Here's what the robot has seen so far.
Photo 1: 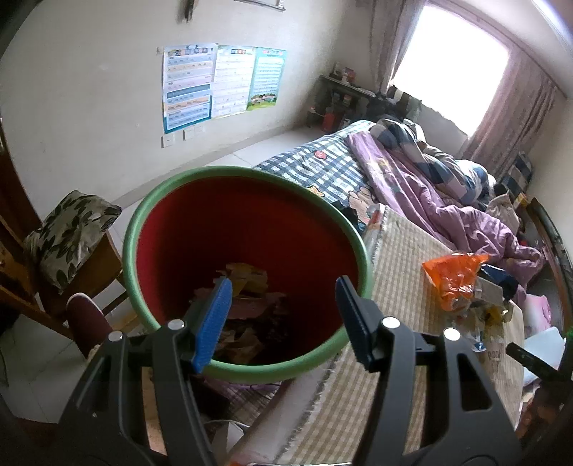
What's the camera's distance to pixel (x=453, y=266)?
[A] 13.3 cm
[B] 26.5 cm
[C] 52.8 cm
[B] 26.5 cm
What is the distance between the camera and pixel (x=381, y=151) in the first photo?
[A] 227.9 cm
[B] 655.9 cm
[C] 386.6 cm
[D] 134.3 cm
[D] 134.3 cm
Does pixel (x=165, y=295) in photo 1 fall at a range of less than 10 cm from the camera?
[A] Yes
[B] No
[B] No
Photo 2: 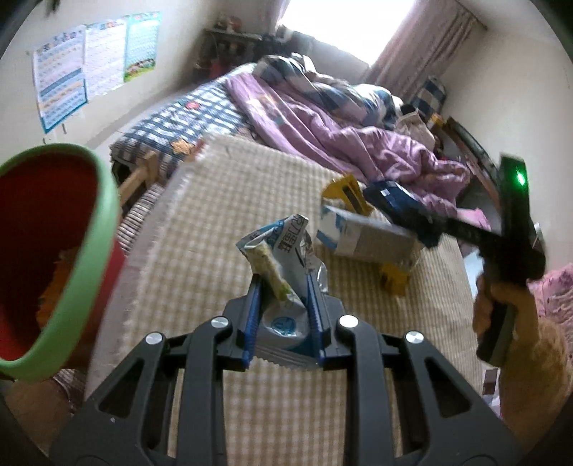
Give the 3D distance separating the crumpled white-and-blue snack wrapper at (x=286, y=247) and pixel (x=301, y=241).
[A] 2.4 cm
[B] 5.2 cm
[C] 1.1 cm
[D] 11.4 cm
[C] 1.1 cm
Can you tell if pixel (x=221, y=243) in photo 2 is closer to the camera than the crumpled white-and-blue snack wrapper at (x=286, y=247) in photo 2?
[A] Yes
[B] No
[B] No
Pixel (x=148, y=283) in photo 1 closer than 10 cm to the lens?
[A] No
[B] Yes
[A] No
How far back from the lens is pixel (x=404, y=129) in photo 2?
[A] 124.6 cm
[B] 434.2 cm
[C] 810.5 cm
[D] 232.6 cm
[A] 124.6 cm
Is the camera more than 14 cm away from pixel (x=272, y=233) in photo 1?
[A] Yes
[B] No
[A] Yes
